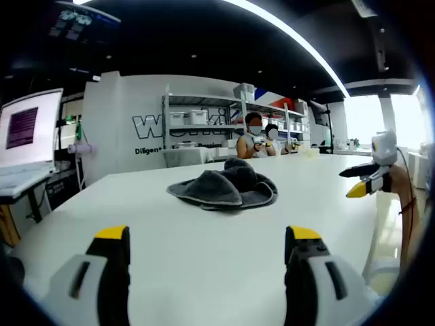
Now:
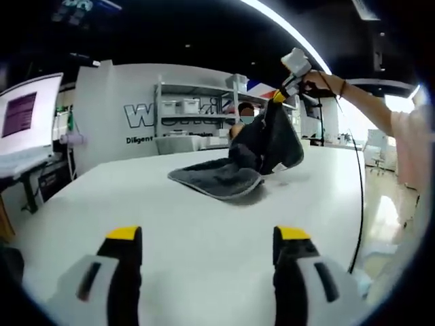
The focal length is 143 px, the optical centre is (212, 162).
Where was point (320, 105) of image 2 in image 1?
[328, 111]
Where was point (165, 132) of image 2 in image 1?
[174, 144]
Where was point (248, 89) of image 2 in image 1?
[256, 99]
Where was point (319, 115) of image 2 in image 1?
[327, 121]
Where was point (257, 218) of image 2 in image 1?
[255, 246]
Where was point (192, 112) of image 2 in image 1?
[200, 123]
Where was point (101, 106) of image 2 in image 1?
[109, 117]
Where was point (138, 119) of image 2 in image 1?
[146, 130]
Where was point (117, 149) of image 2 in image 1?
[126, 160]
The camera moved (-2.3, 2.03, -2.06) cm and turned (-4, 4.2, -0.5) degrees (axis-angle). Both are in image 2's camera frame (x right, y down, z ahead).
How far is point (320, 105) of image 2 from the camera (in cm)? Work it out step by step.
Match in image 1: (328, 111)
Lens distortion: too large to triangulate
Depth by eye ≈ 159.2 cm
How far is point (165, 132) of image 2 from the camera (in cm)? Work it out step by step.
Match in image 1: (174, 144)
Lens distortion: small
Without the rotation = (174, 144) rotated by (4, -4.2, 0.5) degrees = (162, 133)
Disparity in x = 162 - 165 = -3 px, too small to triangulate
Depth by eye ≈ 267.4 cm
